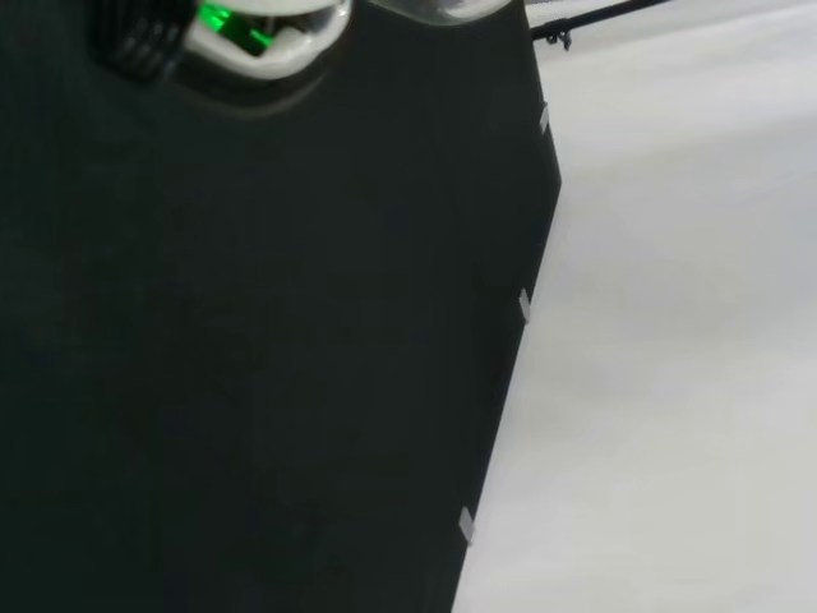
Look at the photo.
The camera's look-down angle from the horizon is 25 deg.
